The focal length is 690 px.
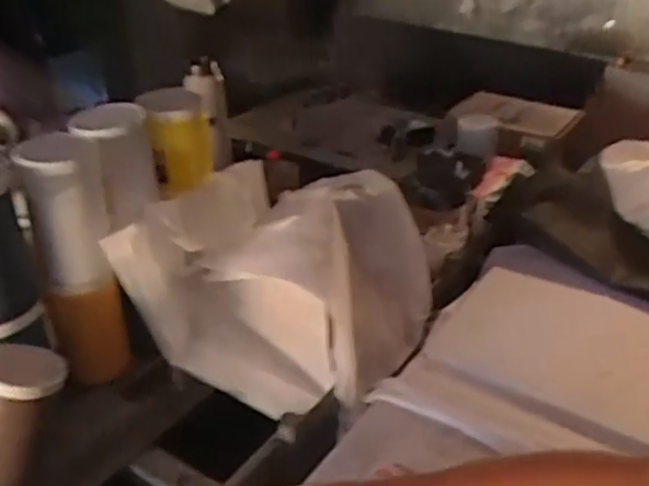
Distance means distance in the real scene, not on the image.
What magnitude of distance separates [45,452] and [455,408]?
51.7 centimetres

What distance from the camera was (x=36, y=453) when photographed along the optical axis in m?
0.82

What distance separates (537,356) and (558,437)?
18.5 centimetres

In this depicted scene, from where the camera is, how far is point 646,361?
1.04m

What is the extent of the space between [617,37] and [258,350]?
1826 millimetres

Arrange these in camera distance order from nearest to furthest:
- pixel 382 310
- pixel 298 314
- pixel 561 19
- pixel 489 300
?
1. pixel 298 314
2. pixel 382 310
3. pixel 489 300
4. pixel 561 19

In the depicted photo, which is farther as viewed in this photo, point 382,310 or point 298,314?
point 382,310

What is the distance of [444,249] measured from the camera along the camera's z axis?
118.5 centimetres

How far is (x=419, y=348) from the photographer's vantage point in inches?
42.09

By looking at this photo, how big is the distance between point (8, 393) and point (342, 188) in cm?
52.8

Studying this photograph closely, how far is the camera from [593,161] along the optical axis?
4.982 ft

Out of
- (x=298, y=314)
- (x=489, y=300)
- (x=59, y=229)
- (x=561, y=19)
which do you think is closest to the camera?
(x=59, y=229)

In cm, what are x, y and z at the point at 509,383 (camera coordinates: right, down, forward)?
(26.7, 20.3, 98.4)

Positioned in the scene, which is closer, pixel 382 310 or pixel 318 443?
pixel 318 443

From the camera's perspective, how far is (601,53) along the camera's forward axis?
2.13m

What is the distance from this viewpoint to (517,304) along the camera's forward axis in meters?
1.11

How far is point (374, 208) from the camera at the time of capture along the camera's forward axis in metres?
1.02

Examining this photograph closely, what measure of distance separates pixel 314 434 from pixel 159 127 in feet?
1.47

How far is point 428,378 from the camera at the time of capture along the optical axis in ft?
3.18

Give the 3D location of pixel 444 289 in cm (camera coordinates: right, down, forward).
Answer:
(20.6, 8.0, 117.3)

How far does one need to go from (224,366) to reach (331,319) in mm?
185

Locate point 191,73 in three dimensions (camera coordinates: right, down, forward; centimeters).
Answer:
(-27.7, -35.3, 144.7)

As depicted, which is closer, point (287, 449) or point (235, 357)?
point (287, 449)
